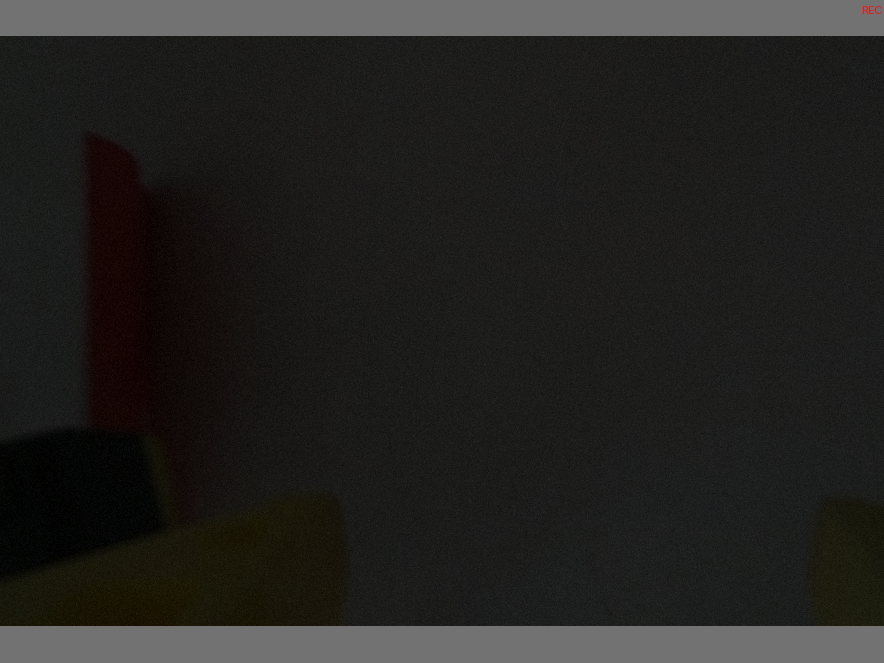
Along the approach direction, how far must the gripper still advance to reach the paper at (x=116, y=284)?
25.7 cm
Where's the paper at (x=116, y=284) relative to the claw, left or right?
Left
